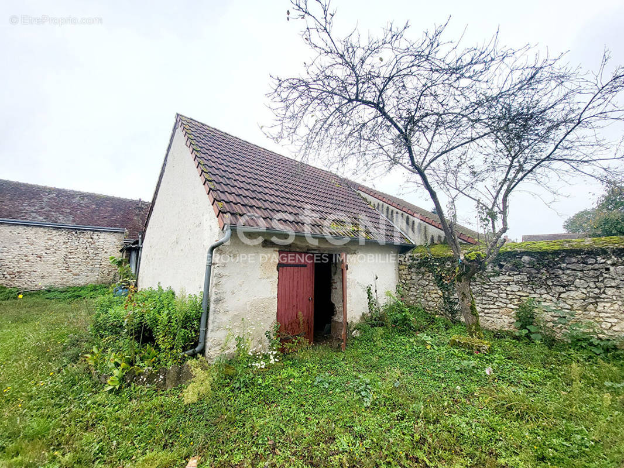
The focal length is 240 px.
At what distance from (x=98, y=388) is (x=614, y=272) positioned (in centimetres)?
918

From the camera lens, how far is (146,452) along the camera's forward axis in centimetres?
249

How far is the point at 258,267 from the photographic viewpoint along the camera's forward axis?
178 inches

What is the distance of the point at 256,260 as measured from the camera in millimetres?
4496

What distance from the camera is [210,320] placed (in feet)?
12.9

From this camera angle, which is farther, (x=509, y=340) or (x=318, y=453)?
(x=509, y=340)

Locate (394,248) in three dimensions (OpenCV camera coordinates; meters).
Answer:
(2.62, 0.46, 7.53)

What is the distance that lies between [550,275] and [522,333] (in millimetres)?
1414

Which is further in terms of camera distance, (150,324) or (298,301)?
(298,301)

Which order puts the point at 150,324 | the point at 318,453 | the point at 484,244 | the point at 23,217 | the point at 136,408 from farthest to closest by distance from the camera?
the point at 23,217 → the point at 484,244 → the point at 150,324 → the point at 136,408 → the point at 318,453

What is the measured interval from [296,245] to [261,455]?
329 cm

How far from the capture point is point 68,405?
3.10 metres

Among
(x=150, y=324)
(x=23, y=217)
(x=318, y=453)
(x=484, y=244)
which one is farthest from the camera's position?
(x=23, y=217)

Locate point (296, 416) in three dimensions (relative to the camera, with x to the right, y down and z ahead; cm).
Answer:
(-20, 233, 302)

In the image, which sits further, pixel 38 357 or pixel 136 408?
pixel 38 357

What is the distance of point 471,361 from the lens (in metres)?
4.14

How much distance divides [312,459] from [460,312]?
5.55m

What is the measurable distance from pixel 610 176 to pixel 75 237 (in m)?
19.3

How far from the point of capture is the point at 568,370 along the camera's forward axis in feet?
12.6

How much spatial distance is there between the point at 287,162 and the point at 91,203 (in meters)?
13.3

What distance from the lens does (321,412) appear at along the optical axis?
10.1 feet

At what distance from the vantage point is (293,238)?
4.96 meters

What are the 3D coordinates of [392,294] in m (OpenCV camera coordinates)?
(2.47, 1.86, 7.27)
